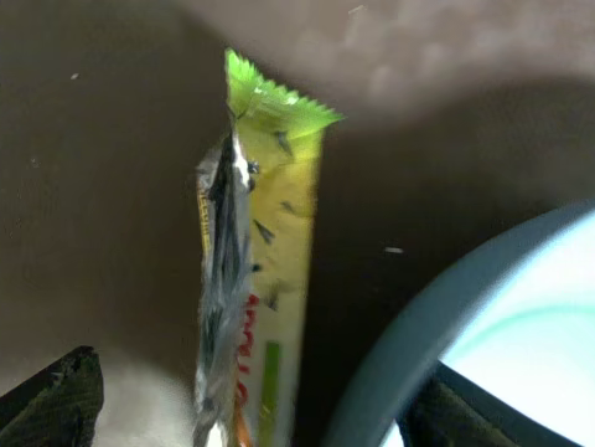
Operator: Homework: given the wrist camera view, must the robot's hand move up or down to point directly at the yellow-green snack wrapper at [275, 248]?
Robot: up
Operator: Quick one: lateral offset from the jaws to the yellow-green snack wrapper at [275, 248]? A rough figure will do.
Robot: right: 1 cm
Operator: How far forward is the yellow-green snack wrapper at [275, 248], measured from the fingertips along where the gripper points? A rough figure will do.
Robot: 3 cm
